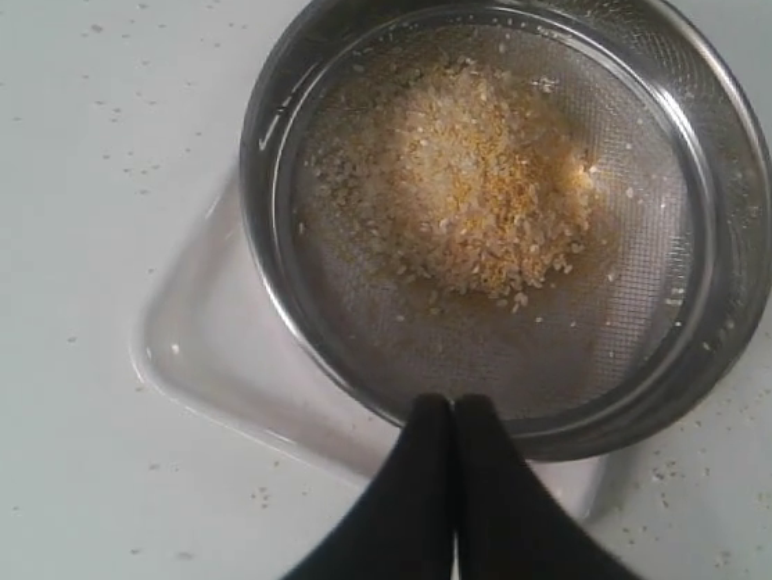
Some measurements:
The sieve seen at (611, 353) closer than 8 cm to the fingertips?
no
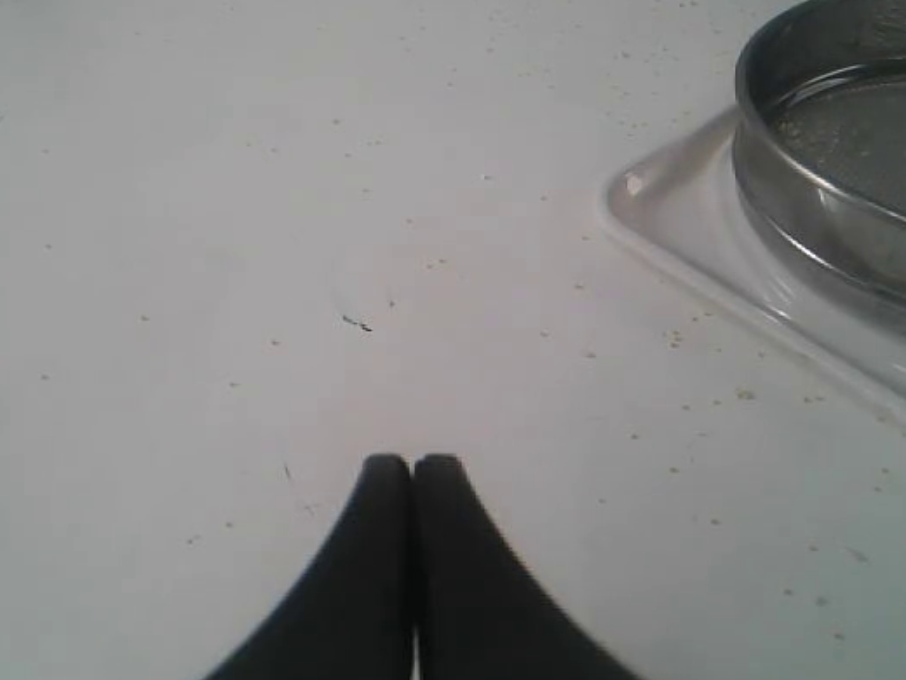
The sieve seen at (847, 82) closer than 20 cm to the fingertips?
no
